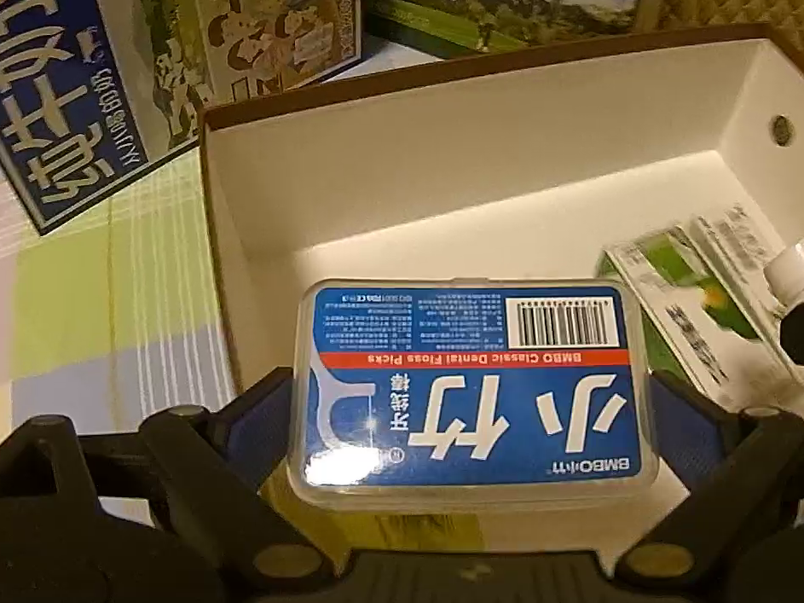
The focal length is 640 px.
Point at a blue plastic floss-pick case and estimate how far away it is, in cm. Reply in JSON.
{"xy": [469, 391], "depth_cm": 13.9}
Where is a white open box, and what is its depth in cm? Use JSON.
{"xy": [490, 144], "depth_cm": 35.7}
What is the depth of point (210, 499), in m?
0.068
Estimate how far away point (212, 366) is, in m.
0.315
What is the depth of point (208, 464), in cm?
7.7
